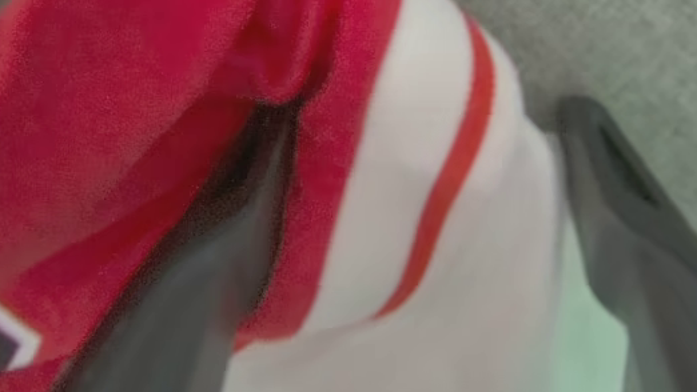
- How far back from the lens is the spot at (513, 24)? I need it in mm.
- 82 mm
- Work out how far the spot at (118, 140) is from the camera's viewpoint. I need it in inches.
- 3.3 in
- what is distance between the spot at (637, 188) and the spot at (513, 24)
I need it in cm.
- 2.7 cm
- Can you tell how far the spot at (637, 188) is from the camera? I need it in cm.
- 8.2 cm
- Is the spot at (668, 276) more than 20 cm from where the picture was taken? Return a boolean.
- false
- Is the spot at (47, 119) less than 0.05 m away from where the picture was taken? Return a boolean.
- false
